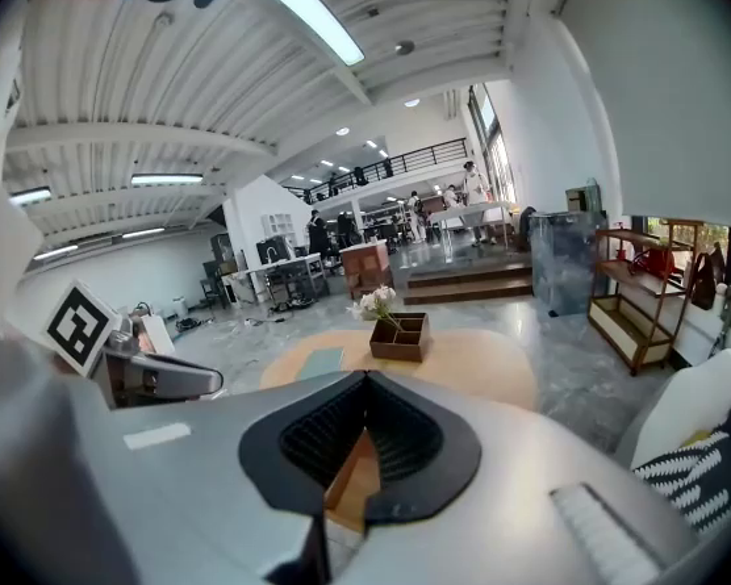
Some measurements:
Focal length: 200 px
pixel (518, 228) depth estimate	2.30 m
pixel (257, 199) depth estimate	3.95 m
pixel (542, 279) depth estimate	1.34 m
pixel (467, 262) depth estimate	2.51 m
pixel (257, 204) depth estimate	3.96 m
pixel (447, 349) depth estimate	0.67 m
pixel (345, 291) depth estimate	3.40 m
